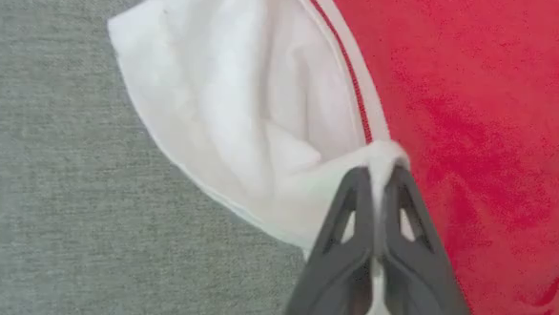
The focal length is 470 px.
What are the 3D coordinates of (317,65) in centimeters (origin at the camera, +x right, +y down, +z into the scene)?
(1.3, -3.3, 16.9)

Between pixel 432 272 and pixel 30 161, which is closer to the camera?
pixel 432 272

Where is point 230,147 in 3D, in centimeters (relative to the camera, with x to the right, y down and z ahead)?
(-1.4, -0.3, 15.4)

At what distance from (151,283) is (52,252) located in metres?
0.03

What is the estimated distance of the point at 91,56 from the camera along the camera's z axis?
0.17 m

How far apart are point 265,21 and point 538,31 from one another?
0.427 ft

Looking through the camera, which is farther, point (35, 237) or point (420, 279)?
point (35, 237)

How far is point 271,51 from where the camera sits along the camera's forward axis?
16.3cm

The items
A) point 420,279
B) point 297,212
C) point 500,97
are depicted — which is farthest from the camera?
point 500,97

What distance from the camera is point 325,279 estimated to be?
0.246 ft

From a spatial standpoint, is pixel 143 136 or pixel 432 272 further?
pixel 143 136

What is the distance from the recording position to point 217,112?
0.510 ft

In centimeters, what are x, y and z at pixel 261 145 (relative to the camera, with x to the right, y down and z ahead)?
(-0.5, -0.4, 15.3)

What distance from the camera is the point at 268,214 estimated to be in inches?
6.00

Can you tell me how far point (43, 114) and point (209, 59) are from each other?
0.05 meters

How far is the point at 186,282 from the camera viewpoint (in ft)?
0.54

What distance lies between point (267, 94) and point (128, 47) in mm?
45

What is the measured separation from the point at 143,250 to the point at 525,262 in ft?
0.44

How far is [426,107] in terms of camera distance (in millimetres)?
174

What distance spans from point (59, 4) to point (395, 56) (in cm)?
11.5

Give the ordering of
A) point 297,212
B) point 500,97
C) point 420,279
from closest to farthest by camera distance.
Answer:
point 420,279
point 297,212
point 500,97

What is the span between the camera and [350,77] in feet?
0.55

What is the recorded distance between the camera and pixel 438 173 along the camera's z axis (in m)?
0.17
